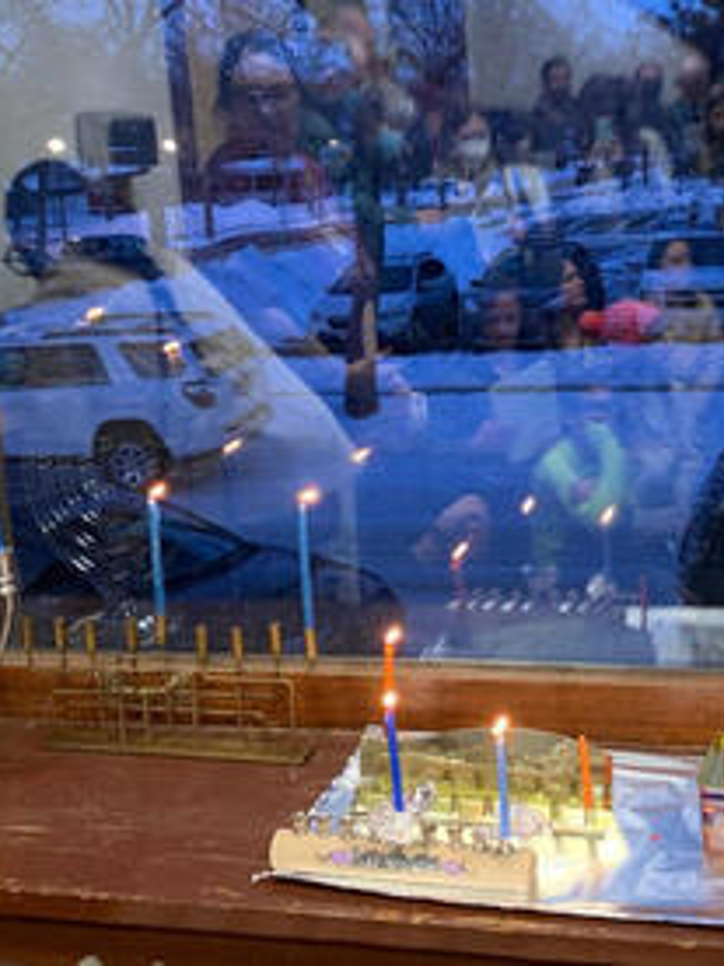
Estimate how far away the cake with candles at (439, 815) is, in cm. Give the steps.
Edges: (279, 828), (620, 865)
True size ≈ 31.2 cm
Size in the image = sqrt((620 - 279)^2 + (865 - 828)^2) = 343 px
Focal length ≈ 1390 px
Depth = focal length * true size / size in the image = 1390 * 31.2 / 343 = 126.4 cm
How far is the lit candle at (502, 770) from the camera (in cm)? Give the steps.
Edges: (500, 715), (502, 838)
True size ≈ 11.1 cm
Size in the image = sqrt((502 - 500)^2 + (838 - 715)^2) = 123 px
Depth = focal length * true size / size in the image = 1390 * 11.1 / 123 = 125.4 cm
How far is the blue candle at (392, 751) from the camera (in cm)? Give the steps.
Edges: (388, 690), (398, 813)
True size ≈ 11.2 cm
Size in the image = sqrt((398 - 388)^2 + (813 - 690)^2) = 123 px
Depth = focal length * true size / size in the image = 1390 * 11.2 / 123 = 126.6 cm
